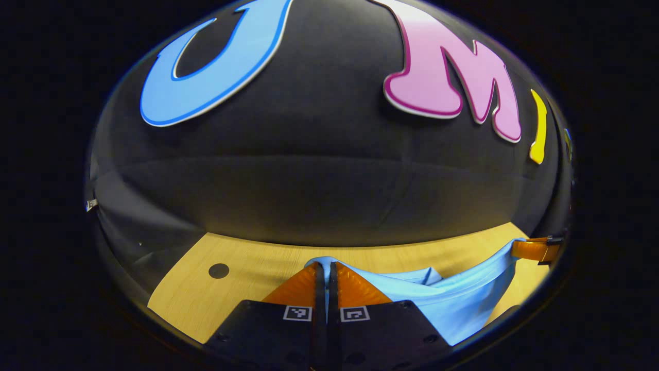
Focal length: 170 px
What is the depth value of point 270,89, in cm?
15.6cm

dist point 443,228 to point 340,77, in cm?
37.9cm

Point 374,164 or point 340,77, which one's closer?
Point 340,77

What is the distance between the camera and point 443,228, in cm?
29.8cm

Range to point 458,231, in cm?
31.9cm

Looking at this photo, what's the depth of point 304,234, in cm?
31.4cm

